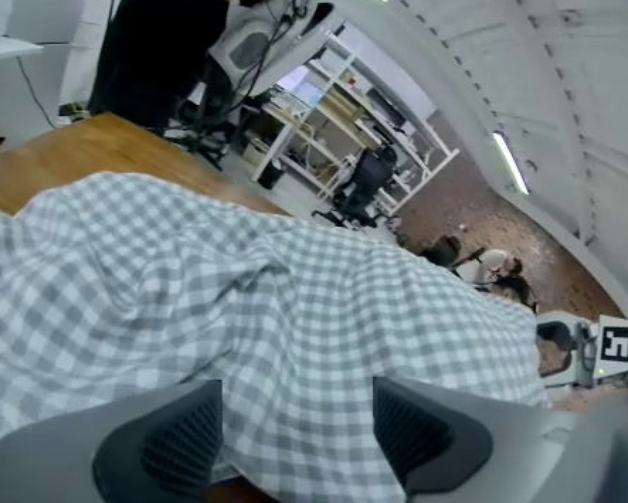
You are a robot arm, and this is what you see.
**Can you tell how far the surface at (261,251) is from the camera? Tell me briefly.**
Maybe 27 cm.

**How far are the surface at (340,255) and the surface at (253,274) from each other? Tell me briefly.**
roughly 17 cm

**The surface at (261,251) is how far from the surface at (340,254)? Tell me briefly.**
approx 15 cm

**between the surface at (340,254) and the surface at (251,237) which is further from camera
Tell me briefly.**
The surface at (340,254) is more distant.

**Tell me the distance from the viewpoint to the surface at (339,286). Tell me briefly.**
33 cm from the camera.

**Can you tell how far the surface at (397,258) is from the camera? Tell me briefly.**
Close to 35 cm.

**Which is closer to where the photo was taken from, the surface at (253,274) or the surface at (340,255)? Tell me briefly.**
Pretty sure it's the surface at (253,274).

